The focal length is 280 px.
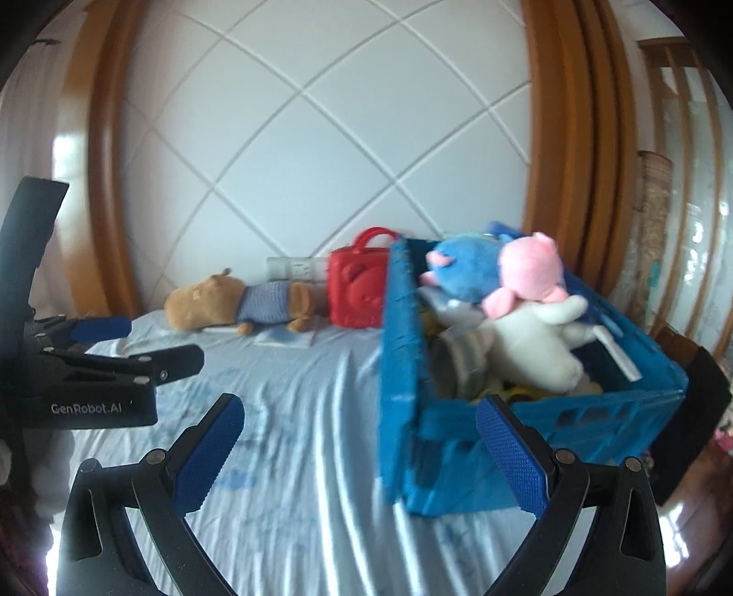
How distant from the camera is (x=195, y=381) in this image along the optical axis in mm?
610

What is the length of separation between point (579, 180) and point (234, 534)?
121.0 centimetres

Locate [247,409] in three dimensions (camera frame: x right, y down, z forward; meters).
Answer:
(-0.245, 0.207, 0.554)

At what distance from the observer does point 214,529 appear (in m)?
0.302

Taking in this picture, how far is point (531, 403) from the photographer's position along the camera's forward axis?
19.6cm

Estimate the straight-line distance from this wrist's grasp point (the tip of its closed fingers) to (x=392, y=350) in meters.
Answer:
0.160

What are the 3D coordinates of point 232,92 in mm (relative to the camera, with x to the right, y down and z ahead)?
(-420, -725, 641)

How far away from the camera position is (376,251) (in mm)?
785

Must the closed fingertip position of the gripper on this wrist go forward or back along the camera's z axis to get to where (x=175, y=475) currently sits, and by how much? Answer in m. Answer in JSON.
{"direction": "back", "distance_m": 0.073}

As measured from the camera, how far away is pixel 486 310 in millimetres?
335

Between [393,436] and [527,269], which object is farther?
[527,269]

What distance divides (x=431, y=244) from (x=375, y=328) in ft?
1.030

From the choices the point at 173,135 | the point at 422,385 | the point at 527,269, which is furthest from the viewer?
the point at 173,135

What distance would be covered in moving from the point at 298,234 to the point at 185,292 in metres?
0.412

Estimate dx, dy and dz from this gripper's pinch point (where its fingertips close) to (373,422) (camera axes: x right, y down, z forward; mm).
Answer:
(25, 183, 412)

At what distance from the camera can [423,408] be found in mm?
197

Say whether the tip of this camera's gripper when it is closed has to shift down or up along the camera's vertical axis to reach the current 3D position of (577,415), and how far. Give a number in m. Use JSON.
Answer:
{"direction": "down", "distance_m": 0.057}

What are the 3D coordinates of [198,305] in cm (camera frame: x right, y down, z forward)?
(-48.1, -2.6, 74.1)

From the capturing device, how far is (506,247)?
0.323 meters

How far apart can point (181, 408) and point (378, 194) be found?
2.646 feet

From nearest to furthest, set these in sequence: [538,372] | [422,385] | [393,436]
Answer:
[422,385], [393,436], [538,372]

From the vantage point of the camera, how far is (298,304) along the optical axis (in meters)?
0.797

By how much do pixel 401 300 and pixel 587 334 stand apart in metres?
0.262

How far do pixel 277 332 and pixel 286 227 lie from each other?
0.343 meters

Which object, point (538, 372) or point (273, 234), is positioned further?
point (273, 234)

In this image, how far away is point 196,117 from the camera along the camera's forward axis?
0.668 meters
